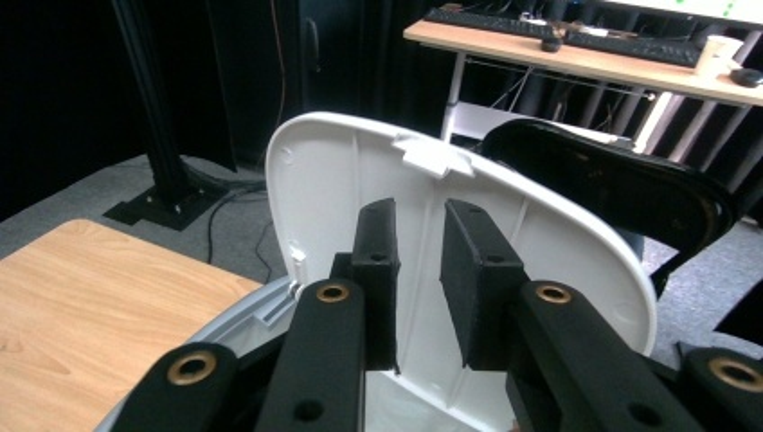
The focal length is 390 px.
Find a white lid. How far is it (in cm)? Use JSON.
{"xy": [348, 161], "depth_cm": 15.7}
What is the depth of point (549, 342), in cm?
5.9
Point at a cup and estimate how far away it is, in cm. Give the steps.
Position in the image: (722, 47)
Endpoints: (702, 51), (730, 62)
Size in pixels = sqrt((730 - 702)**2 + (62 - 51)**2) = 30 px
Actual size ~ 8.0 cm
Distance from the camera = focal length * actual size / size in pixels = 390 * 8.0 / 30 = 104.0 cm
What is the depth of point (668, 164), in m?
0.58
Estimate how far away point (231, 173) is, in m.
1.70
